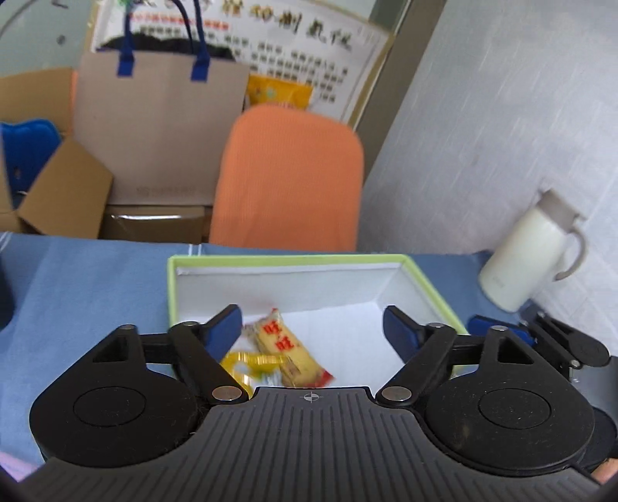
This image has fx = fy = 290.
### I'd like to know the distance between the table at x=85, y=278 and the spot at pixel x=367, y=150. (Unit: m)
I get 1.028 metres.

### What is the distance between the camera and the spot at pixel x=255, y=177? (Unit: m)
Its depth is about 0.599 metres.

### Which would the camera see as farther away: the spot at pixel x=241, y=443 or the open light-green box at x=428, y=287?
The more distant is the open light-green box at x=428, y=287.

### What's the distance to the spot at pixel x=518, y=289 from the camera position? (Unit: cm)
Estimated at 47.5 centimetres.

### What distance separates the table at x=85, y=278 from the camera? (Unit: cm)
The camera is 25.3 centimetres from the table at x=85, y=278.

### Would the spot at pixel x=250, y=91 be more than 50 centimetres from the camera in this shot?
yep

